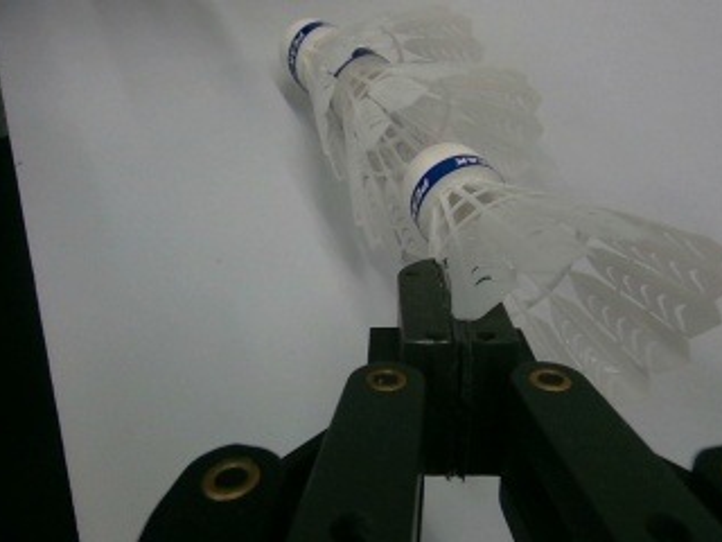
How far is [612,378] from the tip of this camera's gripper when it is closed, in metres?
0.059

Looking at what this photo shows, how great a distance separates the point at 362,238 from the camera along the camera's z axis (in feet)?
0.540

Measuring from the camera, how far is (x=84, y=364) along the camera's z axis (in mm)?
145

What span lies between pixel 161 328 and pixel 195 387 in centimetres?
2.2

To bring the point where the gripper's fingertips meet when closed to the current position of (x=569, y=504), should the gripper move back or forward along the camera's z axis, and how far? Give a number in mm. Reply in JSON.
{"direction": "back", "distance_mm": 60}

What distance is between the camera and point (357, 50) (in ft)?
0.547

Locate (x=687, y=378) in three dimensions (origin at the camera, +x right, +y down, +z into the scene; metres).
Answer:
(0.094, 0.031, 0.134)

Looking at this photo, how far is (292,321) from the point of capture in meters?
0.150

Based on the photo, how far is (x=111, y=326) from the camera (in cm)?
15.1

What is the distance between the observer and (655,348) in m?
0.129

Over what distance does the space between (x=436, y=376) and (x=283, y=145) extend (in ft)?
0.439

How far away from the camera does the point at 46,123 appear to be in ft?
0.642

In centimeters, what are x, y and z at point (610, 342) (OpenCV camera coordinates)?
(7.0, 2.0, 13.2)

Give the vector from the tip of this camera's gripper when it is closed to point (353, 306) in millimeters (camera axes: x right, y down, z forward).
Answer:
(-20, 4, 40)

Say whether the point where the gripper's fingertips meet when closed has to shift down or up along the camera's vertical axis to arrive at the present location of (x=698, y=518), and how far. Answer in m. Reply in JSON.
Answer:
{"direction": "down", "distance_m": 0.017}

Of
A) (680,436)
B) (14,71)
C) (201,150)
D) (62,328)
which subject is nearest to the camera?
(680,436)

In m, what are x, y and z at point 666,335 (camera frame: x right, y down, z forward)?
(0.085, 0.018, 0.130)

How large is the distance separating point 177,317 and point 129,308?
15 mm

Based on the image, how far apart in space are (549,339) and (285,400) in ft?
0.250

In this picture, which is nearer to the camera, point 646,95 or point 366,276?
point 366,276

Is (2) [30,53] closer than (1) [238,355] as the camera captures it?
No

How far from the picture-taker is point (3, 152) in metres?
0.198

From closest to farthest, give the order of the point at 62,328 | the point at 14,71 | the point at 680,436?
the point at 680,436 → the point at 62,328 → the point at 14,71

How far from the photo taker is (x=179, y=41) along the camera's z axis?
0.221 meters

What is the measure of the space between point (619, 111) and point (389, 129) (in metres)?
0.109

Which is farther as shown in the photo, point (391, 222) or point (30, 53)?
point (30, 53)

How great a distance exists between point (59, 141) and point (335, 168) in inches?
4.12
